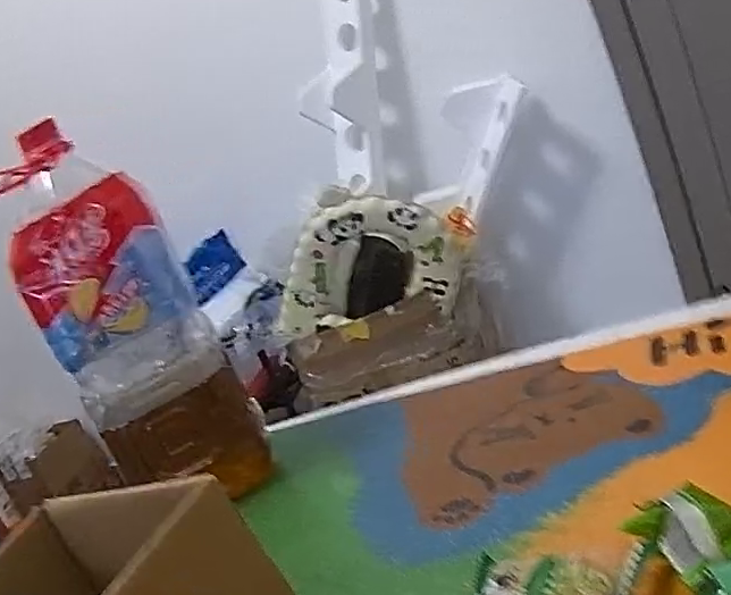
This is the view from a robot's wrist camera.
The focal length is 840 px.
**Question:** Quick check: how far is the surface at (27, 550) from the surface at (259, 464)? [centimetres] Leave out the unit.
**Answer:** 19.7

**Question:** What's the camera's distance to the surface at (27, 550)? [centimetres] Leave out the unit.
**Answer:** 44.0

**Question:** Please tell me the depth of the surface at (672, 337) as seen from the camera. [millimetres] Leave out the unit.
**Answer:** 530

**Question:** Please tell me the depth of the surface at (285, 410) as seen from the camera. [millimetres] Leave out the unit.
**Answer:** 2172

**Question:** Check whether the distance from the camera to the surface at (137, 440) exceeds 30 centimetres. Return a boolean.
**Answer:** True

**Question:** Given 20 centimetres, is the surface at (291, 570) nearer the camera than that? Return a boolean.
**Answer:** False

